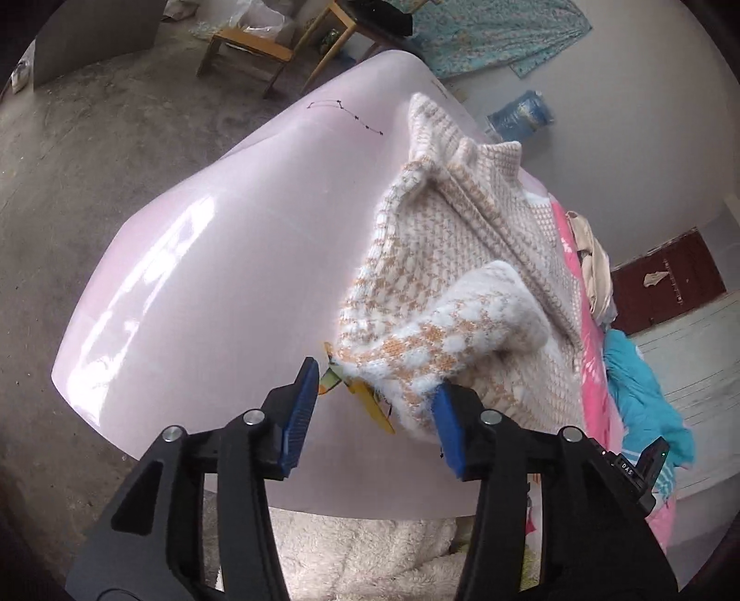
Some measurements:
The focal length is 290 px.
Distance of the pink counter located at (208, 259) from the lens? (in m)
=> 0.111 m
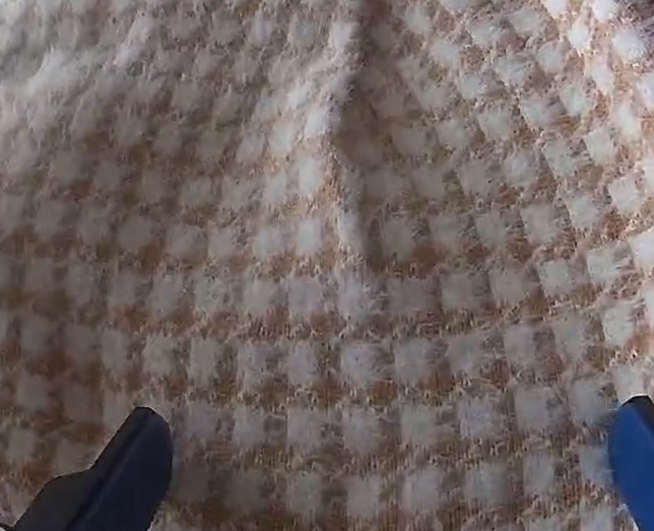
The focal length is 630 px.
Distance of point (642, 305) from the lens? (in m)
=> 0.112 m
